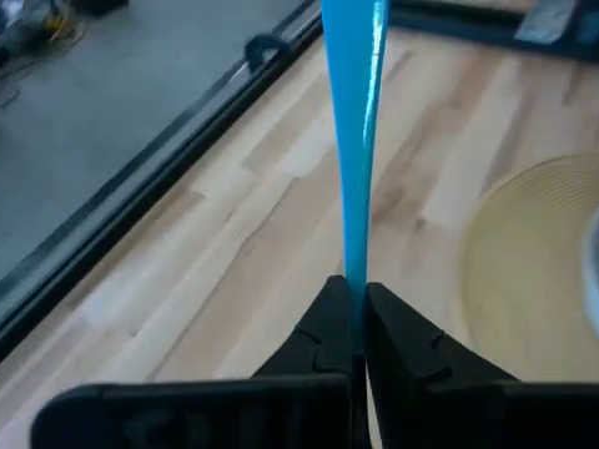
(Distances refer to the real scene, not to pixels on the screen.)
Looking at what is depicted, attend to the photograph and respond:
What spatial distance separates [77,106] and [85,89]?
0.488ft

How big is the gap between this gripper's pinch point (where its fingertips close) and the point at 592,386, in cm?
7.5

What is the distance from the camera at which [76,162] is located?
1.907 m

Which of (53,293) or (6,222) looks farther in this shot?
(6,222)

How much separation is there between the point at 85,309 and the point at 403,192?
1.105ft

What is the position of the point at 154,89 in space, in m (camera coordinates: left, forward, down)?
(0.758, 2.169, -0.709)

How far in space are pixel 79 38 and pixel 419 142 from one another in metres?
2.862

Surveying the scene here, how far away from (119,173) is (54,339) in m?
1.564

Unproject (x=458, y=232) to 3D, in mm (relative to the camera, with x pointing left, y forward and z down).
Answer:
(-154, 381, 8)

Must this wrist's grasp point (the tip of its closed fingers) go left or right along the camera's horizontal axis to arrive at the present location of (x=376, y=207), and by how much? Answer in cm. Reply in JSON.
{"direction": "right", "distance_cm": 6.3}

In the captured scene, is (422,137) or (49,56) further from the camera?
(49,56)

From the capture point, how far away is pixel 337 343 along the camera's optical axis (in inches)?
2.74

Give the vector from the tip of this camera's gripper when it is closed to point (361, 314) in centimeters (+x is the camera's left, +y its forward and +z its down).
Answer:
(0.3, -1.9, 0.0)

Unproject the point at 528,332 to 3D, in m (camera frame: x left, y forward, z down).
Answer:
(-0.185, 0.311, 0.087)

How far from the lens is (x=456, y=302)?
0.335m

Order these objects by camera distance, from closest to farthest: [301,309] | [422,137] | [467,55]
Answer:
[301,309] → [422,137] → [467,55]

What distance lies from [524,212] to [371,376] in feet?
1.169

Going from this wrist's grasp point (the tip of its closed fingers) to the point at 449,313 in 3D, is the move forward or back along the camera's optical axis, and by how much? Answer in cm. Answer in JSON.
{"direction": "forward", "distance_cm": 22.6}

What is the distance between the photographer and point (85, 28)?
2.693 m

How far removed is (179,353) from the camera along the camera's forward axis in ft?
1.168

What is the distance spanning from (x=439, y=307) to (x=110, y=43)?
110.09 inches

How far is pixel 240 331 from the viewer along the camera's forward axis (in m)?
0.358

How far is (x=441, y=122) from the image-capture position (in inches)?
18.71

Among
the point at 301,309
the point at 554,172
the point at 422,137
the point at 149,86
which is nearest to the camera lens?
the point at 301,309

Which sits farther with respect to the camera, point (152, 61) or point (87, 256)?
point (152, 61)

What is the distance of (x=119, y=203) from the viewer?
1.490 ft

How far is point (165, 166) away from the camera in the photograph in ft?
1.579
